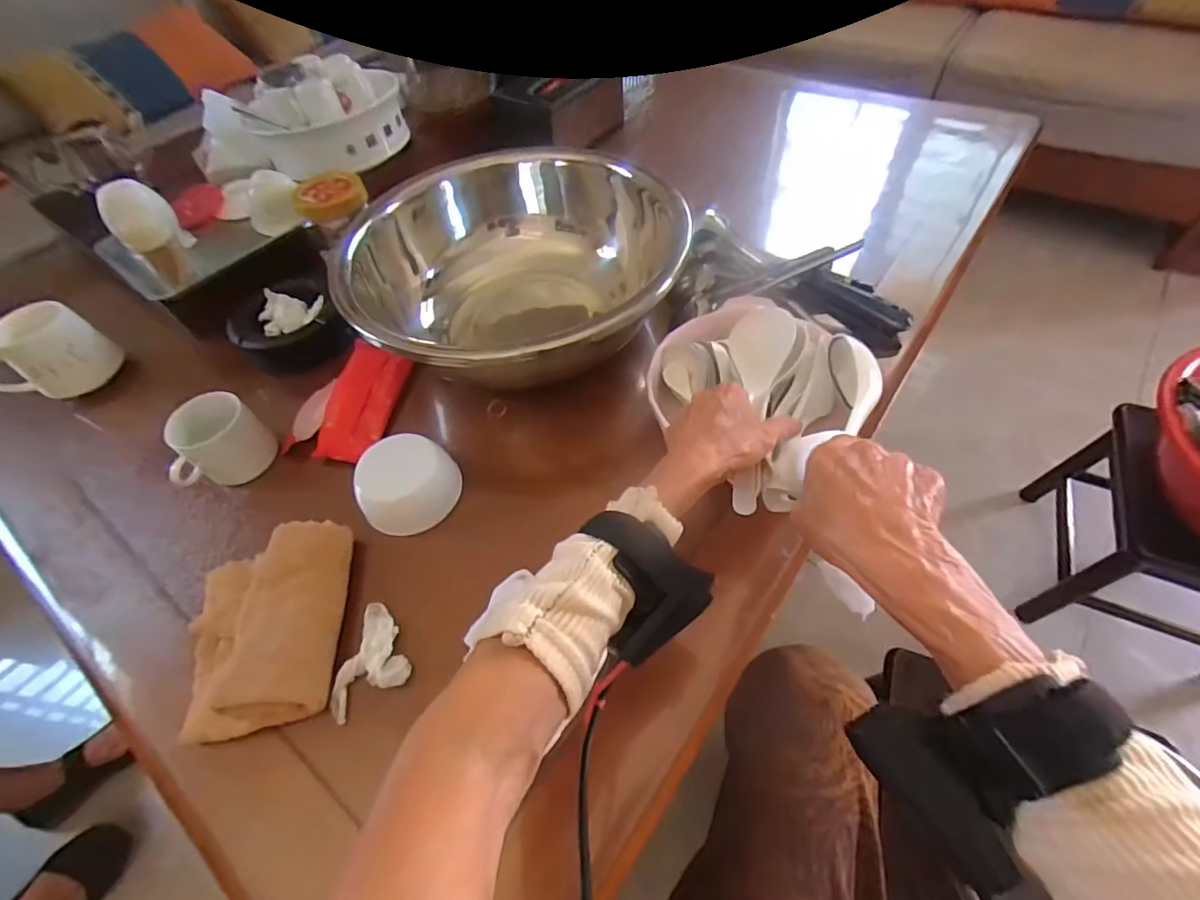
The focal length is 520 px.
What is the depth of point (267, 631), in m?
0.381
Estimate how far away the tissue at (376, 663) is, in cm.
40.5
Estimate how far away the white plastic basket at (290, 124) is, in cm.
77.2
